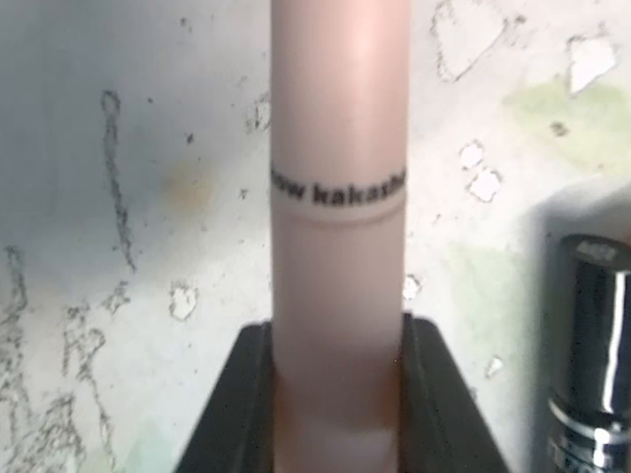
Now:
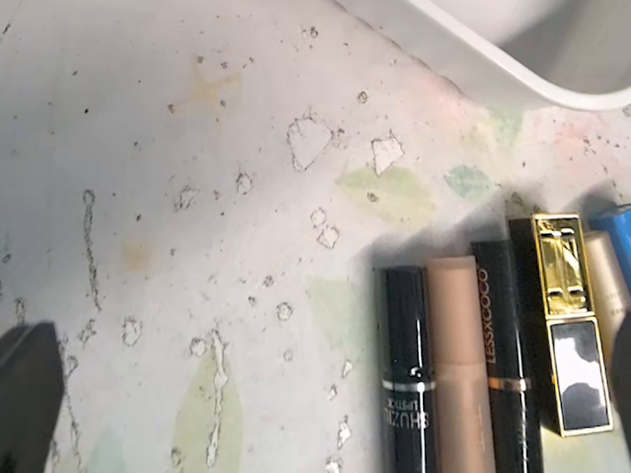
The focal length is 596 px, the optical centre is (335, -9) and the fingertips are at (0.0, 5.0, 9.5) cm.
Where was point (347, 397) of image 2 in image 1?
[490, 403]
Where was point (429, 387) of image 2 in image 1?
[626, 437]
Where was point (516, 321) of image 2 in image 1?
out of view
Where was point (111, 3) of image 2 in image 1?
out of view
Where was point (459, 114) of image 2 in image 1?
out of view
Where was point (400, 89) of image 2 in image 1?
out of view
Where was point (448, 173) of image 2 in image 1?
out of view
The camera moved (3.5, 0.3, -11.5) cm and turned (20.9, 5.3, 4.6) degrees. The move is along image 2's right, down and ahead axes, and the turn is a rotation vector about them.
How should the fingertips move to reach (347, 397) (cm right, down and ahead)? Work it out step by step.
Match in image 1: (490, 403)
Lens distortion: small
Without the rotation = (490, 403) rotated by (-20.9, -5.3, -4.6) degrees = (542, 815)
Shift in y = 815 - 397 = 418 px
Pixels from centre = 815 - (-9) = 824 px
Depth = (focal length * move down - pixels from centre * move ahead) / shift = (596 * 0.3 - 824 * (-11.5)) / 418 = (178.8 - (-9476)) / 418 = 9654.8 / 418 = 23.1 cm
Right of the camera: about 0.5 cm
Down from the camera: about 14.7 cm
Offset = (right, down, depth) - fingertips = (0.5, 14.7, 23.1) - (0.0, 5.0, 9.5) = (0.5, 9.7, 13.6) cm
Between the fingers? no
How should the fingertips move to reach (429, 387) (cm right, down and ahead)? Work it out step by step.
Match in image 1: (626, 437)
Lens distortion: small
Without the rotation = (626, 437) rotated by (-20.9, -5.3, -4.6) degrees = (734, 843)
Shift in y = 843 - 387 = 456 px
Pixels from centre = 843 - (-9) = 852 px
Depth = (focal length * move down - pixels from centre * move ahead) / shift = (596 * 0.3 - 852 * (-11.5)) / 456 = (178.8 - (-9798)) / 456 = 9976.8 / 456 = 21.9 cm
Right of the camera: about 3.5 cm
Down from the camera: about 13.6 cm
Offset = (right, down, depth) - fingertips = (3.5, 13.6, 21.9) - (0.0, 5.0, 9.5) = (3.5, 8.6, 12.4) cm
Between the fingers? no
